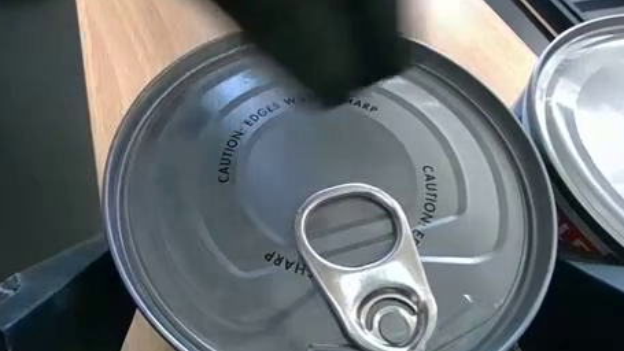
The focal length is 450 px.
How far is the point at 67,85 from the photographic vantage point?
36.6 centimetres

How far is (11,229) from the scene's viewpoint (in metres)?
0.293

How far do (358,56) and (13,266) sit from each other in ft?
1.010

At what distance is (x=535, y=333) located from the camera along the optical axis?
91 mm

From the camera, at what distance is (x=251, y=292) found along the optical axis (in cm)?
7.7

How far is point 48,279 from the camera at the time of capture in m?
0.070

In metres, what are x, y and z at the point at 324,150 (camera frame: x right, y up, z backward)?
(0.002, 0.005, -0.091)

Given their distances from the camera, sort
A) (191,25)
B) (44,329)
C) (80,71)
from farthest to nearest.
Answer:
(80,71)
(191,25)
(44,329)

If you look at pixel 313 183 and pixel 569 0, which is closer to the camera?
pixel 313 183

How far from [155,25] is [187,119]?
4.89 inches

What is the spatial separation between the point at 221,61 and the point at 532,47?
1.337 ft

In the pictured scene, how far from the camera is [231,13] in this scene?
6.2 centimetres

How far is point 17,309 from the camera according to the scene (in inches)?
2.40

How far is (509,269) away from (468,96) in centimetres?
3.7

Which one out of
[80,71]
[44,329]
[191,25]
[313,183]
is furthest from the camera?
[80,71]

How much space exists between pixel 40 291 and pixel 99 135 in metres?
0.108

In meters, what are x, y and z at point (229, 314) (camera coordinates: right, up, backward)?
(-0.014, -0.024, -0.075)

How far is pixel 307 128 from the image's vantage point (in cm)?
9.3

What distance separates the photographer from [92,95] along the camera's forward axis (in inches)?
6.75

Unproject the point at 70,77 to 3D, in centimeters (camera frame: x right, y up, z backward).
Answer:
(-20.9, 8.5, -37.2)

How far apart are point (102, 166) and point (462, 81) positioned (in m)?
0.122

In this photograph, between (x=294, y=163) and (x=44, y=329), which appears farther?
(x=294, y=163)

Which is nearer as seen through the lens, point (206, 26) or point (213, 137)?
point (213, 137)
